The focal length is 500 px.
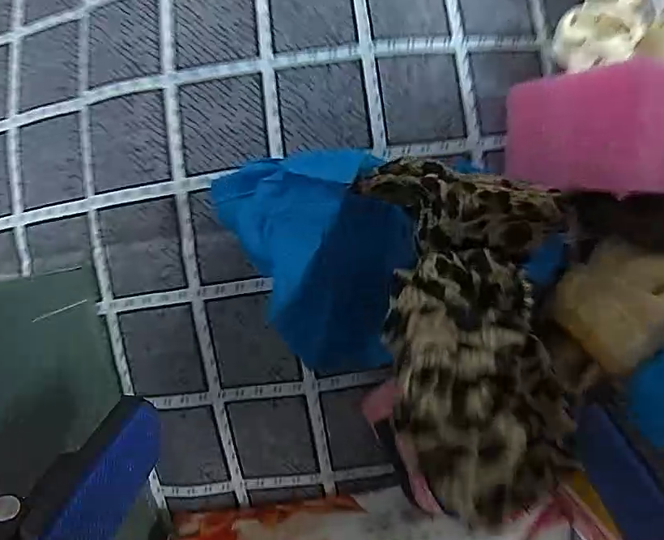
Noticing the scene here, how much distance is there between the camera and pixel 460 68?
0.607 ft

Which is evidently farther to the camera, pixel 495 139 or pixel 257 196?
pixel 495 139

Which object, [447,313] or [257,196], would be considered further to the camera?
[257,196]

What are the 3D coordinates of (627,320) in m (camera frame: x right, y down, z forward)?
(0.107, 0.019, 0.157)

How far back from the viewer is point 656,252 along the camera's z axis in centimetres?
15.5

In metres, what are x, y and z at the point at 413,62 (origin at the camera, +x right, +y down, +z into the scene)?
(0.032, -0.083, 0.184)

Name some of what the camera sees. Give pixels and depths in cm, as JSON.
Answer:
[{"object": "grey checked mat", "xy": [138, 48], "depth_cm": 17.8}, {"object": "tan scrunchie", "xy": [632, 299], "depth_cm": 15.5}, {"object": "leopard-print cloth", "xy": [478, 323], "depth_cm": 10.6}, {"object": "pink sponge", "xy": [595, 133], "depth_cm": 13.7}]

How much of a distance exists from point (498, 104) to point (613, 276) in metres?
0.083

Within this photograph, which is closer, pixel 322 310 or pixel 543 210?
pixel 543 210

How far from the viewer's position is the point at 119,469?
0.092 m

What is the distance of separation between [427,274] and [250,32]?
0.413 feet

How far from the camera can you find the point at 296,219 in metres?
0.148

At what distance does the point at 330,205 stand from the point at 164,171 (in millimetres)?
79

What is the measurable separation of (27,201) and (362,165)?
14.6 cm

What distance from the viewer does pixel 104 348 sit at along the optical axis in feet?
0.624

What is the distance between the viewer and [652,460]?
0.072m

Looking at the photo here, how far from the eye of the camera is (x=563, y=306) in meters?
0.170

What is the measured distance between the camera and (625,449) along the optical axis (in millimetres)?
79
